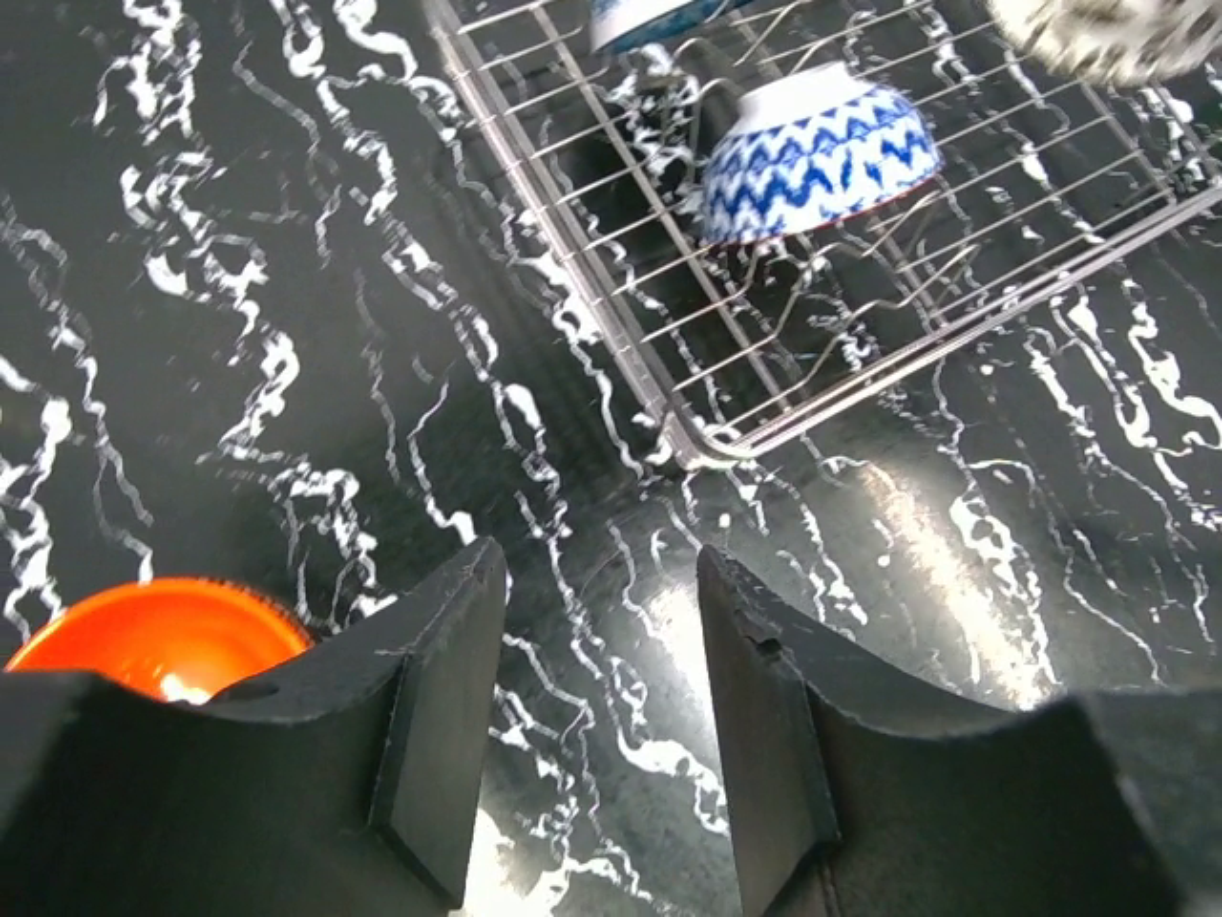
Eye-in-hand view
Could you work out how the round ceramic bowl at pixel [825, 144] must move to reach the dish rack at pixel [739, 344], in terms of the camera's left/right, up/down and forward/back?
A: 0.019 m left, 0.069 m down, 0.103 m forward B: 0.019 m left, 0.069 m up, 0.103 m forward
A
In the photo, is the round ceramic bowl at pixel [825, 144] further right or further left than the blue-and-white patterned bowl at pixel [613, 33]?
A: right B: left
A
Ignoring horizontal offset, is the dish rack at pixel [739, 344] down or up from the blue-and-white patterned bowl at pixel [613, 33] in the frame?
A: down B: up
A
